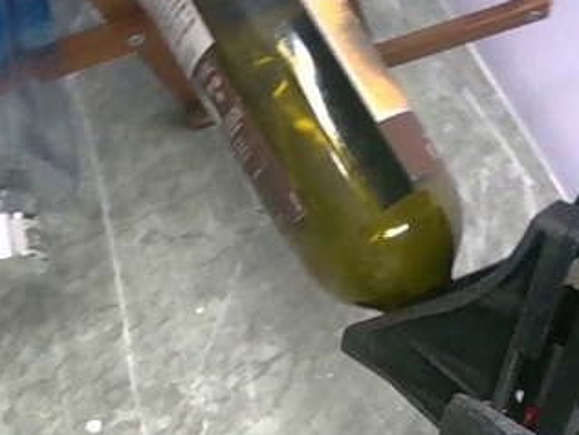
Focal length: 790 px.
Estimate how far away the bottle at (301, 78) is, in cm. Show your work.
True span ~ 7.0 cm
Opposite edges: (221, 127), (368, 38)
Span in the image = sqrt((368 - 221)**2 + (127 - 38)**2) = 172 px
Distance from the camera = focal length * true span / span in the image = 790 * 7.0 / 172 = 32.2 cm
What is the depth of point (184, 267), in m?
0.478
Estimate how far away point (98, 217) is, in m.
0.461
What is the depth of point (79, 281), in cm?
44.1
